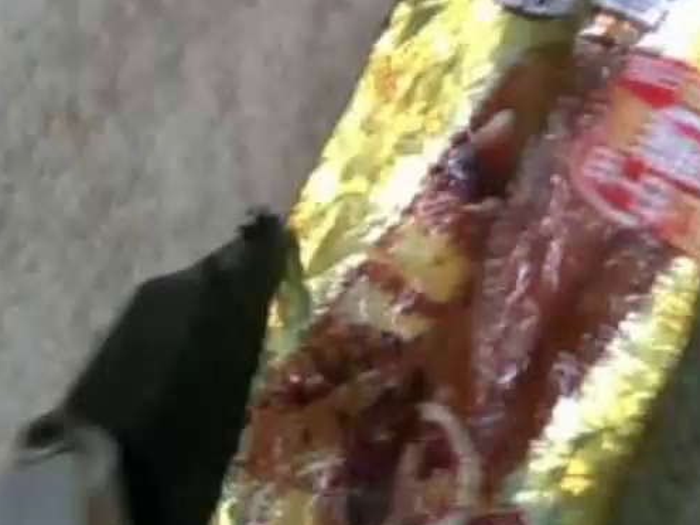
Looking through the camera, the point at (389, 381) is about 4.6 in away.
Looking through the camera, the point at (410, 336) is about 4.6 in away.
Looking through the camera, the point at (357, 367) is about 4.7 in away.
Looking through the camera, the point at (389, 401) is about 4.6 in away.
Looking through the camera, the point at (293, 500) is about 4.6 in away.
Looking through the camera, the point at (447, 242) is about 4.7 in away.
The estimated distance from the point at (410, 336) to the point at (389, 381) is 0.3 in.
